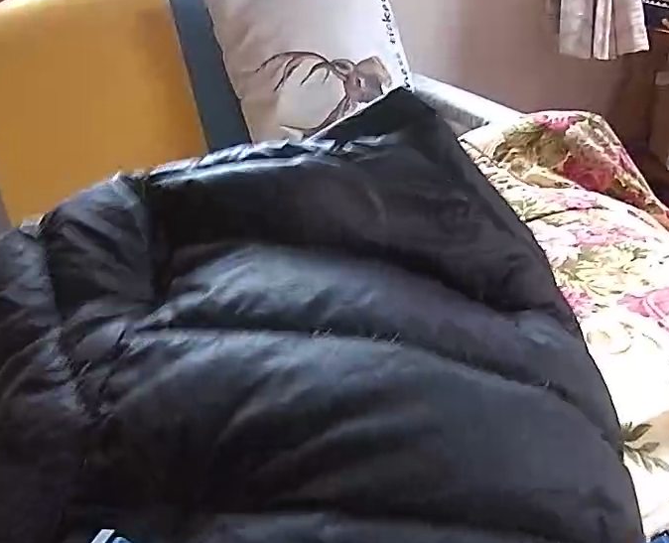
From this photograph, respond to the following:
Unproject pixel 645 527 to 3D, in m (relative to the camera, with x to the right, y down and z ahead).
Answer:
(0.146, 0.116, 0.241)

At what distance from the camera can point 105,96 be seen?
1.006 m

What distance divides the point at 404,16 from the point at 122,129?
0.751 m

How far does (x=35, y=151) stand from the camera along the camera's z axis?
0.988 m

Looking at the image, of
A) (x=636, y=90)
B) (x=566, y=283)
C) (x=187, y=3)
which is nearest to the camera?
(x=566, y=283)

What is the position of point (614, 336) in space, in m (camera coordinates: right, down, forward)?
(0.177, 0.037, 0.357)

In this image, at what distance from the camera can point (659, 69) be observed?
1.548m

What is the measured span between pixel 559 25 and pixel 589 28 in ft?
0.361

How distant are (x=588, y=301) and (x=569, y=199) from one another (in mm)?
194

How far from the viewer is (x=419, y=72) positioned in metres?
1.458

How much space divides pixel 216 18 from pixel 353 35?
0.771ft

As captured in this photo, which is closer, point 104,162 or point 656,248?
point 656,248

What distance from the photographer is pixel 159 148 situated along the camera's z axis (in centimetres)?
105.4

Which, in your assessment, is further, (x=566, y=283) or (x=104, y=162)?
(x=104, y=162)

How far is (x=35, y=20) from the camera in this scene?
948 millimetres

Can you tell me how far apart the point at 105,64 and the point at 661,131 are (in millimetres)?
1486

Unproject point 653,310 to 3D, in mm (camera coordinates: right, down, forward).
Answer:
(216, 21, 376)

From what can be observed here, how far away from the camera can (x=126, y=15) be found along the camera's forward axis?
98.8 centimetres

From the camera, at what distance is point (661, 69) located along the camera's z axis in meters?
1.539

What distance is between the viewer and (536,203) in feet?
1.808

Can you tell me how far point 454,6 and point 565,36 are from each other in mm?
297

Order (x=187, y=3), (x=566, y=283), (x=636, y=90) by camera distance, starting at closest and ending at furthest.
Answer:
(x=566, y=283) < (x=187, y=3) < (x=636, y=90)

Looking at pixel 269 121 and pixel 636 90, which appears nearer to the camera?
pixel 269 121
